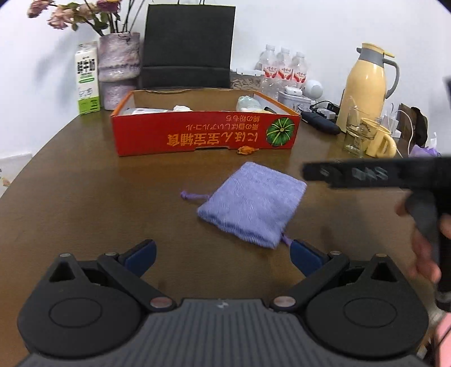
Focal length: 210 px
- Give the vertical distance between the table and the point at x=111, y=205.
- Its height is 0.0 cm.
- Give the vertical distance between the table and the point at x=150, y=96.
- It's 5.4 cm up.
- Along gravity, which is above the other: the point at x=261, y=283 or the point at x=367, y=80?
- It's the point at x=367, y=80.
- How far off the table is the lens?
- The camera is at 15.8 cm.
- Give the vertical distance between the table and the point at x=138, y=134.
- Its height is 3.8 cm.
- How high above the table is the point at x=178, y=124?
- Its height is 5.2 cm.
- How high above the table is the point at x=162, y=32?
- It's 22.8 cm up.
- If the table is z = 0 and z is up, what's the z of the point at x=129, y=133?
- Its height is 4.3 cm.
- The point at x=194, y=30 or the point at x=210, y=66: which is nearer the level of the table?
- It's the point at x=210, y=66.
